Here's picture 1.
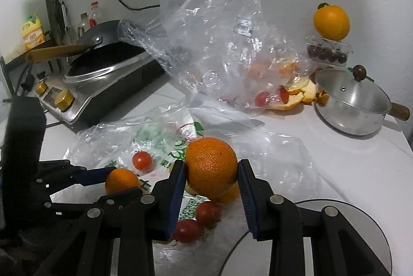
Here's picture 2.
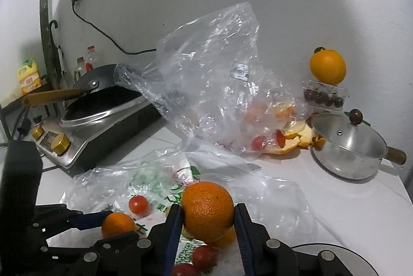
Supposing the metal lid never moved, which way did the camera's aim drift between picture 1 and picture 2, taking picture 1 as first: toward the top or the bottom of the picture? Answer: The top.
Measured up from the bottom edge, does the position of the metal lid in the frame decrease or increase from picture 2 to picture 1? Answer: Increase.
